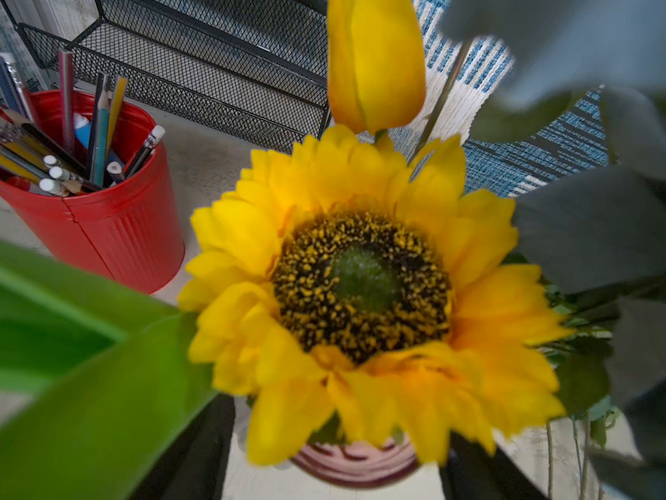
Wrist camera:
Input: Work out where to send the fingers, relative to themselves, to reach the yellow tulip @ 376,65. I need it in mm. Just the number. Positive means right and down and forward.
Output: (+10, -94, +32)
